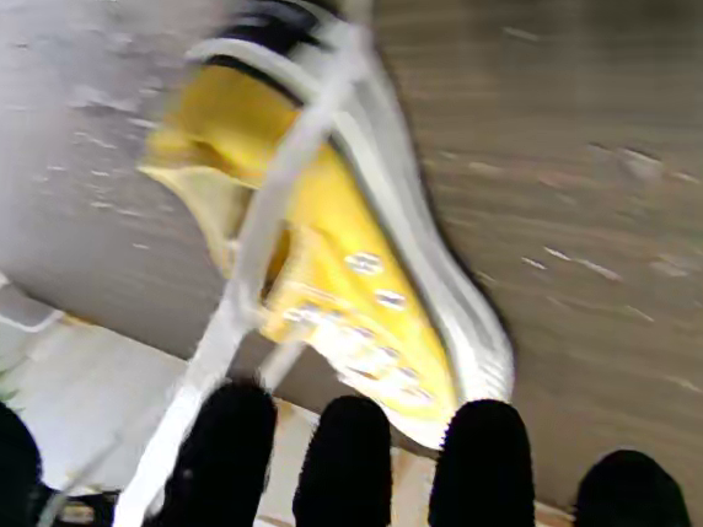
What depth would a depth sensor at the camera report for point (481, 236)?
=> 10.2in
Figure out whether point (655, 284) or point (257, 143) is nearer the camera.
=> point (257, 143)
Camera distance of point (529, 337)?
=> 11.8in
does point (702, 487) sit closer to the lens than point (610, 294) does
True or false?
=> false
